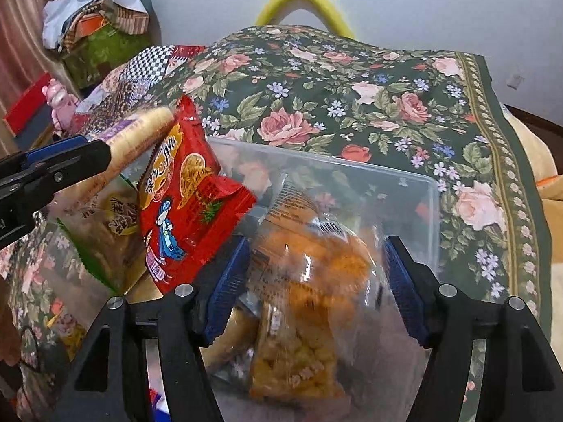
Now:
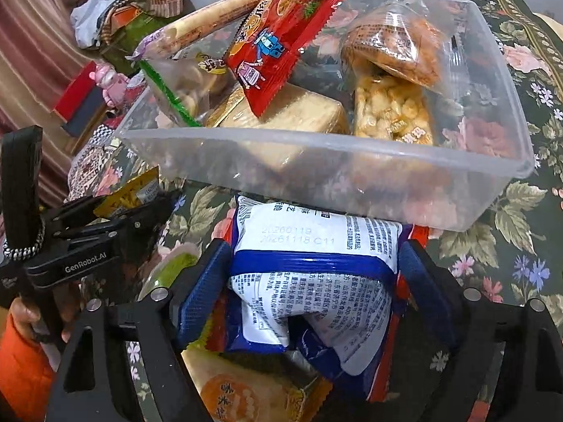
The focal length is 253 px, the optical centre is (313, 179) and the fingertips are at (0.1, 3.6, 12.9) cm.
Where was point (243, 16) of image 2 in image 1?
[153, 145]
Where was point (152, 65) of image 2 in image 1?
[61, 220]
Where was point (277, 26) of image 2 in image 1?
[176, 222]
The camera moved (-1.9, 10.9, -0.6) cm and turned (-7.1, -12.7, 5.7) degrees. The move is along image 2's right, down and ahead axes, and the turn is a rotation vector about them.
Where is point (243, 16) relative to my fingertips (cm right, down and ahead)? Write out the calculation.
Match in image 1: (153, 145)
Lens distortion: too large to triangulate
Depth ≈ 18.1 cm
Right of the camera ≈ -6.2 cm
Down from the camera ≈ -14.4 cm
Offset = (right, down, depth) - fingertips = (-6.2, -14.4, 18.1) - (0.1, 3.6, 12.9) = (-6.3, -18.0, 5.2) cm
Would the fingertips close on that exact spot? no
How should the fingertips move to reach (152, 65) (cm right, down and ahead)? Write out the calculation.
Match in image 1: (61, 220)
Lens distortion: too large to triangulate
Depth ≈ 13.9 cm
Right of the camera ≈ -11.5 cm
Down from the camera ≈ -8.2 cm
Offset = (right, down, depth) - fingertips = (-11.5, -8.2, 13.9) - (0.1, 3.6, 12.9) = (-11.6, -11.8, 1.0) cm
Would the fingertips close on that exact spot? no
